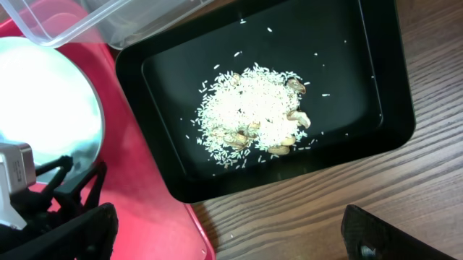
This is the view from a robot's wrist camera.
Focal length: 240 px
Teleop check: in the wrist view, should I jog up or down to line up with the black tray at (346, 29), and how far, in centimetres?
up: 6.5
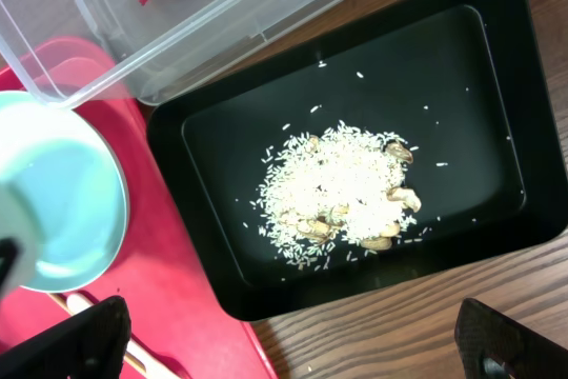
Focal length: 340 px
Teleop check: in the wrist view, should I jog up or down to line up with the black tray at (444, 54), and how far, in centimetres?
up: 5.7
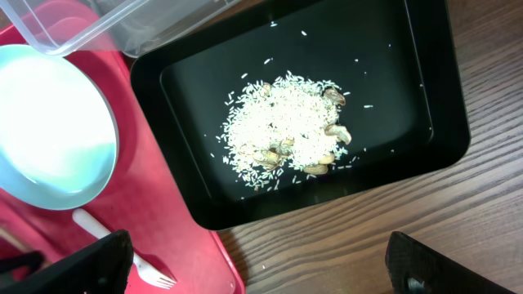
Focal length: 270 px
Teleop check: in the wrist view, should I jog up or down to line up with the black tray at (185, 74), and how far, in centimetres?
up: 2.5
